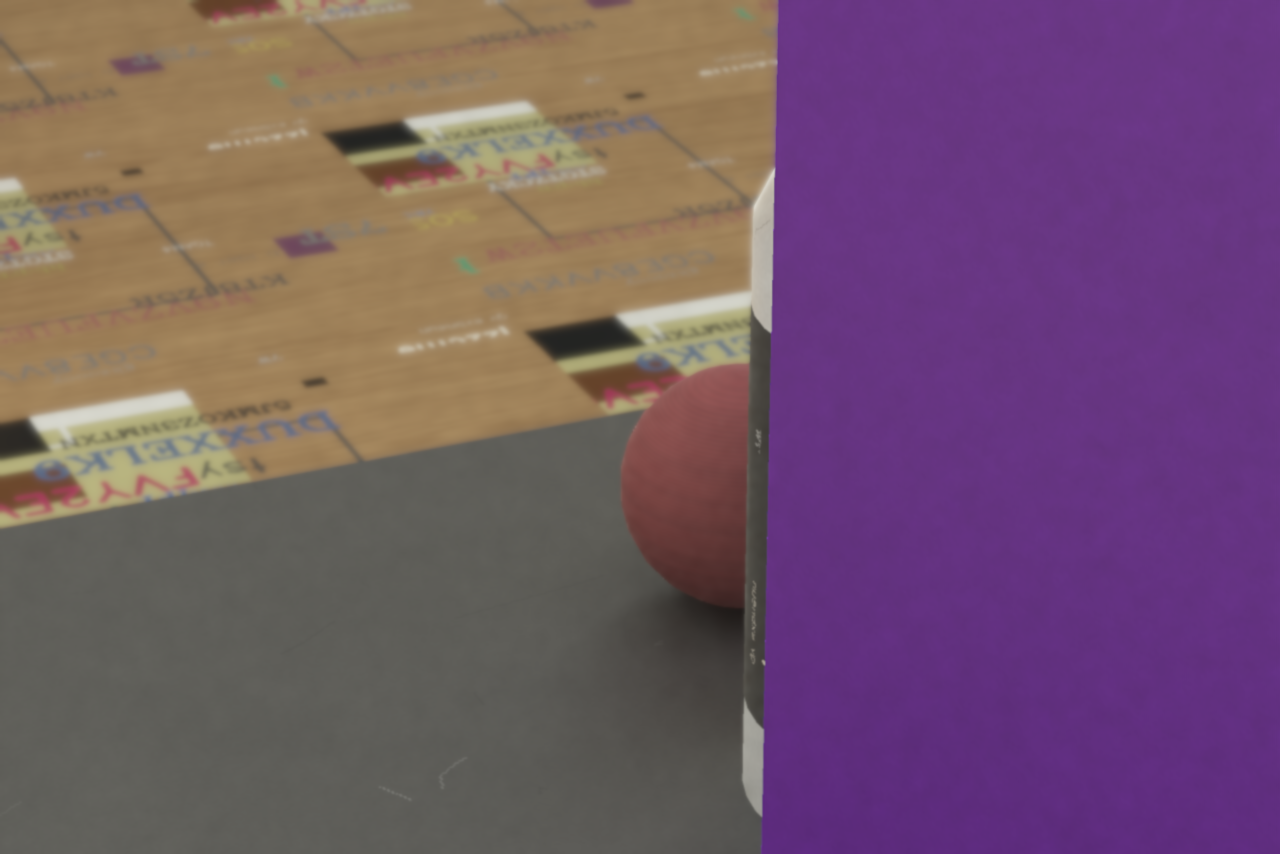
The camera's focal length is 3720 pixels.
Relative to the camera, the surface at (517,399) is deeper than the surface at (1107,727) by 1.927 meters.
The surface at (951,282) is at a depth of 0.413 meters.
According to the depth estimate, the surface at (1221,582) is 0.405 meters from the camera.
